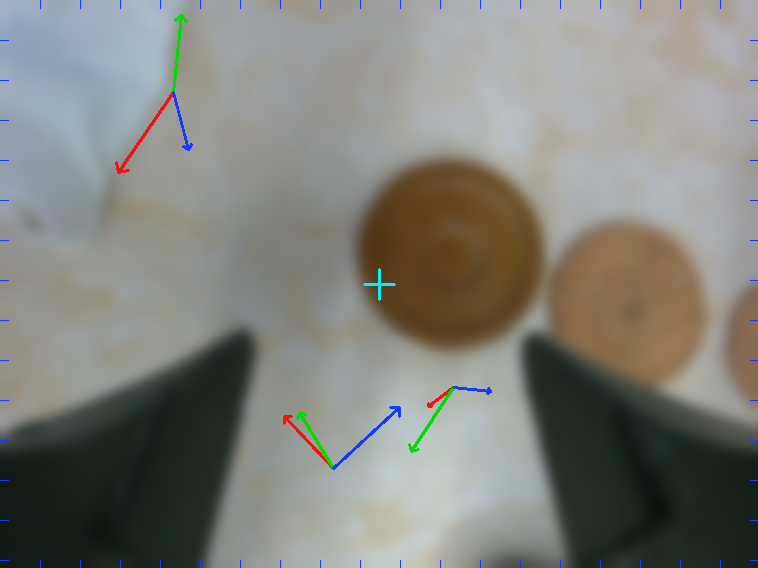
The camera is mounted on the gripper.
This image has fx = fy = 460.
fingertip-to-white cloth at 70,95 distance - 20.7 centimeters
